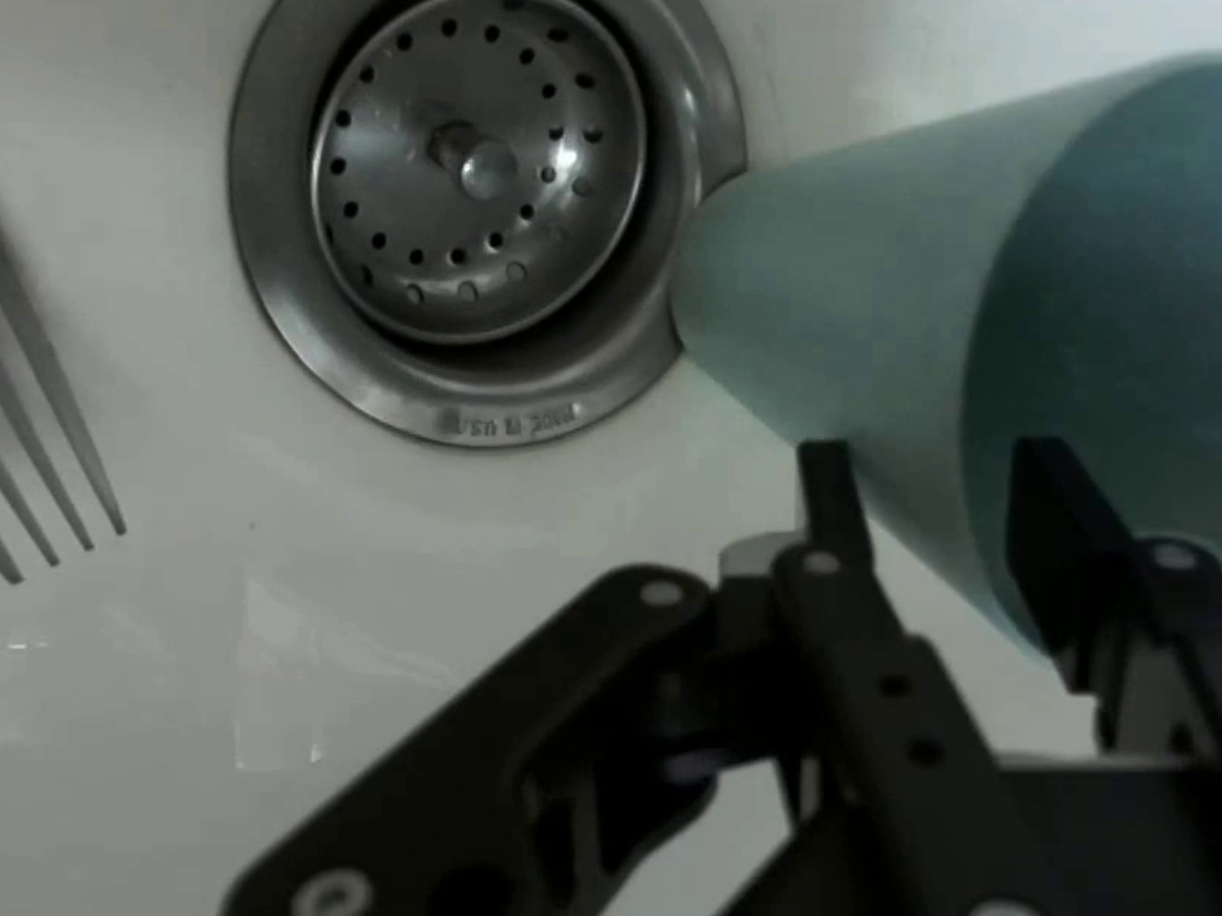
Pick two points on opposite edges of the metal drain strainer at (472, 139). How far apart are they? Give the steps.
Physical size: about 7.2 cm
Opposite edges: (426, 0), (534, 323)
Apparent size = sqrt((534 - 426)^2 + (323 - 0)^2) = 341 px
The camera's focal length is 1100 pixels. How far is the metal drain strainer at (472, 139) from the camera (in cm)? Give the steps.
Depth = focal length * physical size / apparent size = 1100 * 7.2 / 341 = 23.2 cm
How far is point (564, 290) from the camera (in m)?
0.25
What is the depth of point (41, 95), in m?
0.17
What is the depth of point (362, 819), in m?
0.09
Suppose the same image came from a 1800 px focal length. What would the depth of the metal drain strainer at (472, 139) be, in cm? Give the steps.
Depth = focal length * physical size / apparent size = 1800 * 7.2 / 341 = 38.0 cm
